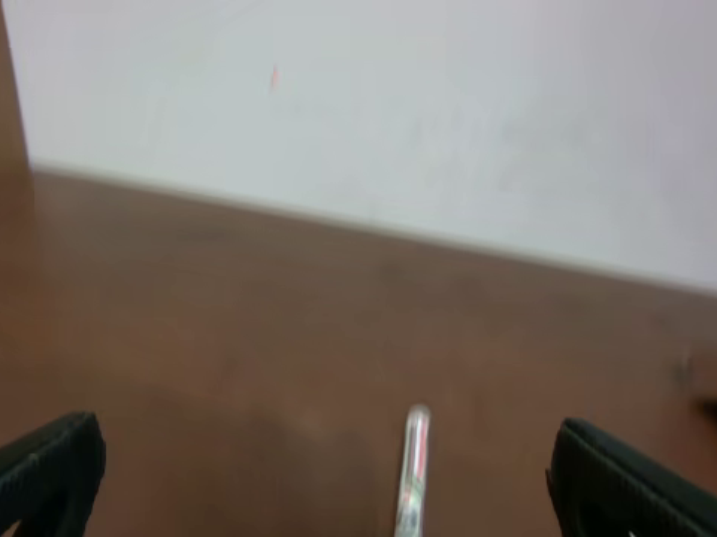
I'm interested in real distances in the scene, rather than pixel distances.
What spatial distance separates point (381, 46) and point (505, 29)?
0.132 meters

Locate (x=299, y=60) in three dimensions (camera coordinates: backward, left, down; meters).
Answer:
(-0.573, 0.071, -0.248)

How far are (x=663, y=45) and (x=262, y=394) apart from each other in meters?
0.510

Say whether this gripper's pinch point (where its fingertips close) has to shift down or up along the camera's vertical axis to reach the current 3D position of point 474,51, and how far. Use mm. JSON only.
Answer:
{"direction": "up", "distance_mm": 269}

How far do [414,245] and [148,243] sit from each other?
1.065 feet

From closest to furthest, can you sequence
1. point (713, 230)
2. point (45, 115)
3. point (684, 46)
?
point (684, 46), point (713, 230), point (45, 115)

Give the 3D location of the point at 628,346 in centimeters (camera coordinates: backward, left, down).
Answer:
(-48.1, -25.8, 7.5)

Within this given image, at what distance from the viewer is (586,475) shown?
8.6 cm

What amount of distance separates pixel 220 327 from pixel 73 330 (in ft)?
0.397

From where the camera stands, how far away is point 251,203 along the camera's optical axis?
0.670 meters

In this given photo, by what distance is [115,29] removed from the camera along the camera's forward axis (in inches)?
23.62

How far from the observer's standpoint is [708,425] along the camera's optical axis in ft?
1.287

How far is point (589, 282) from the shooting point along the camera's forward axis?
59.2cm

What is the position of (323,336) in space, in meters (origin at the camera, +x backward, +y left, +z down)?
(-0.430, 0.032, 0.060)

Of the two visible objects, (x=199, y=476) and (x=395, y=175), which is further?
(x=395, y=175)

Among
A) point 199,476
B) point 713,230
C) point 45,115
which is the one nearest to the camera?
point 199,476

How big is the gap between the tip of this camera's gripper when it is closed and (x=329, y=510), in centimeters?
21.4

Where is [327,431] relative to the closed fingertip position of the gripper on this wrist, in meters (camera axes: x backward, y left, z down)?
(-0.238, 0.014, 0.079)

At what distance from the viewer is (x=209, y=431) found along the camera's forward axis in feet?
1.042

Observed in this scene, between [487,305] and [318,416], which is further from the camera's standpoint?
[487,305]

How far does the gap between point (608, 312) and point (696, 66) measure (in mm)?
260

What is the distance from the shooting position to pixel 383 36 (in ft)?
1.782

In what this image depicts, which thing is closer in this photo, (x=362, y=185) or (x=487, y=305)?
(x=487, y=305)

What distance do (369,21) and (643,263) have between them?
1.402ft

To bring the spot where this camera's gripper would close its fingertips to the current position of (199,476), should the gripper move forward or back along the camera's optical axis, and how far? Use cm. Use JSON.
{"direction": "forward", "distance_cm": 19.0}

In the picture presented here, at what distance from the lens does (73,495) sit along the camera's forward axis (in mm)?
82

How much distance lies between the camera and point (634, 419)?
388 millimetres
